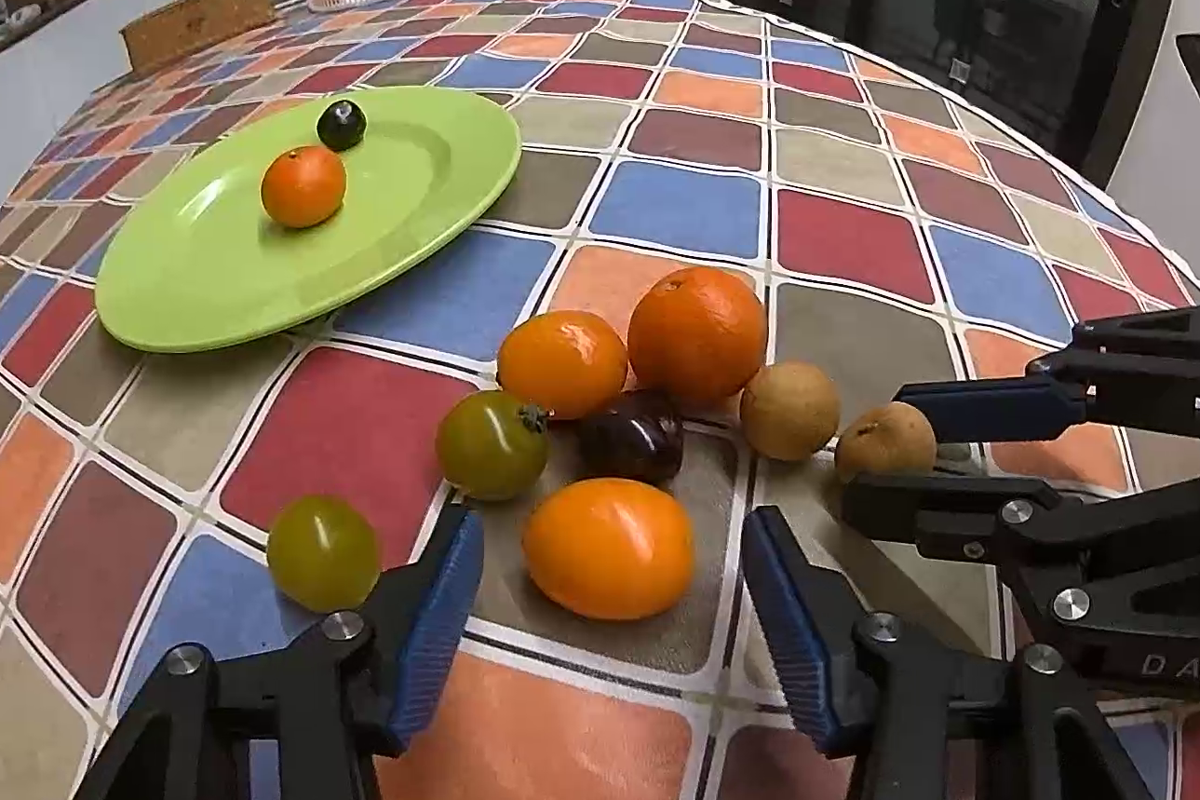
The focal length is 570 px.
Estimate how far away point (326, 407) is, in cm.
16.4
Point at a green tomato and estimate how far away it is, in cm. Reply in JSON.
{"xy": [323, 551], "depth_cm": 11.2}
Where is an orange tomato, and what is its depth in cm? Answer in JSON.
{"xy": [610, 549], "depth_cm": 11.2}
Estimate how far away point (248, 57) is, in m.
0.50
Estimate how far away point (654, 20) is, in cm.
47.2
